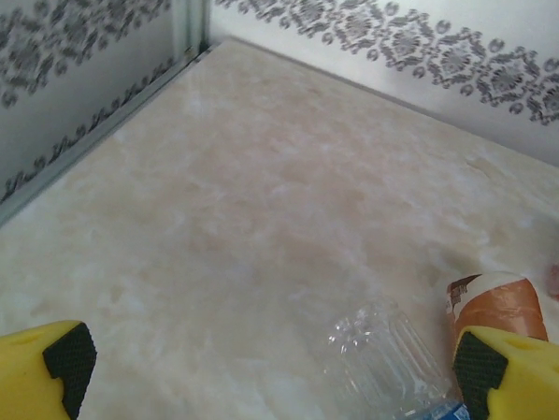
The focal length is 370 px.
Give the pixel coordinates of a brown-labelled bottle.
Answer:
(496, 303)

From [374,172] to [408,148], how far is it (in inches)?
2.60

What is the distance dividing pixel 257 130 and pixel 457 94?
25.1cm

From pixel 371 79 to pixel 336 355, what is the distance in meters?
0.354

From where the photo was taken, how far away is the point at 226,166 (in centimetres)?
35.7

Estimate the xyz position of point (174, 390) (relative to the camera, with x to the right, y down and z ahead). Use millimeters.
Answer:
(-67, 115, 232)

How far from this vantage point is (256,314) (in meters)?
0.272

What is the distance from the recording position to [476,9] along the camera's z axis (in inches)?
15.07

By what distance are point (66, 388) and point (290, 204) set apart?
10.59 inches

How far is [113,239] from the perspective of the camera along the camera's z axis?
28.8 cm

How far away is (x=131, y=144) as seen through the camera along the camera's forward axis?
13.90 inches

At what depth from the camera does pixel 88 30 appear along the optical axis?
35.4 centimetres

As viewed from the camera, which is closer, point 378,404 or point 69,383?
point 69,383

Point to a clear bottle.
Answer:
[379, 354]

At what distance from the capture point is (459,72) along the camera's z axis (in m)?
0.431

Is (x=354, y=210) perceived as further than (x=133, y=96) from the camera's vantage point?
No

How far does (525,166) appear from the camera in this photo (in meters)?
0.438

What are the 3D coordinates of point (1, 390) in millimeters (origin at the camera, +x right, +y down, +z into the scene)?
(-50, 32, 64)

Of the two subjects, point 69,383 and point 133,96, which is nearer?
point 69,383
